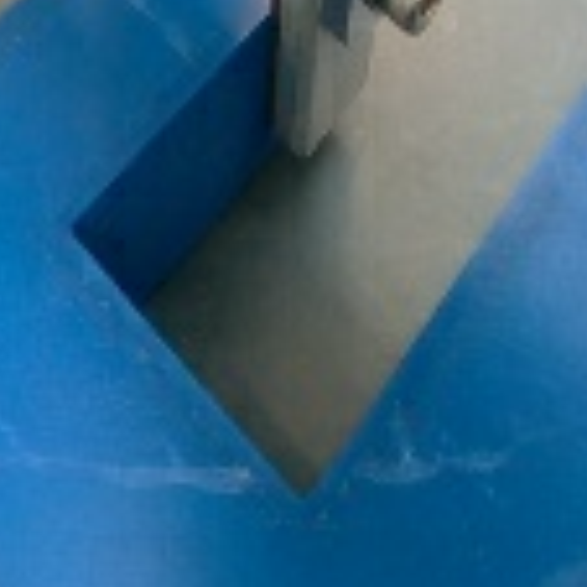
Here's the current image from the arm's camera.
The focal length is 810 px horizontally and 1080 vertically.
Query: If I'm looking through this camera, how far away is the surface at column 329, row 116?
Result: 146mm
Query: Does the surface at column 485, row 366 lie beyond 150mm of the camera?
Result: no
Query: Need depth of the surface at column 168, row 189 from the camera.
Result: 131mm
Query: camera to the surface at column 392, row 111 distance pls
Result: 156mm
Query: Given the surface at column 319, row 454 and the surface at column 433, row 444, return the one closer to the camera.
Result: the surface at column 433, row 444
